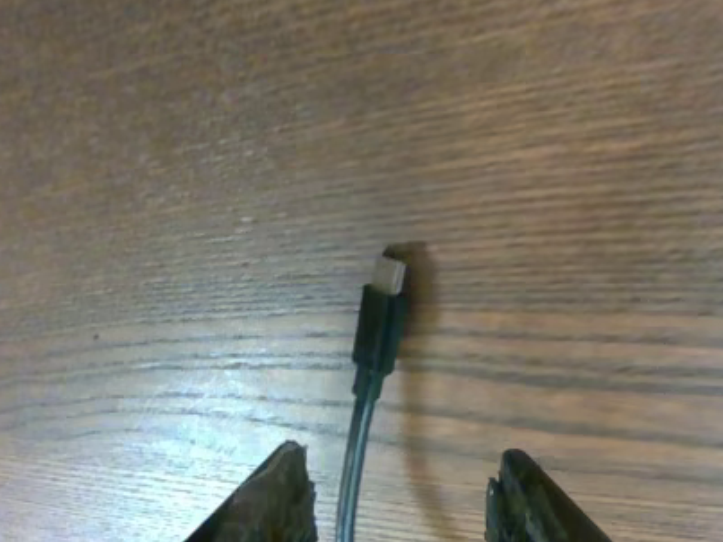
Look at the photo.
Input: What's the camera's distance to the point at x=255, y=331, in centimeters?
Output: 15.6cm
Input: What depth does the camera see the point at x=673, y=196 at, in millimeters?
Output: 103mm
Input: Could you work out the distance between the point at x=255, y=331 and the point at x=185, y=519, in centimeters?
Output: 7.9cm
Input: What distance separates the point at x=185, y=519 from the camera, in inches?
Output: 7.6in
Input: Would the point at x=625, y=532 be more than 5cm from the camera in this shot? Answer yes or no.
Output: yes
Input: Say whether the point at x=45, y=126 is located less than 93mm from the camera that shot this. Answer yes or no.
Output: no
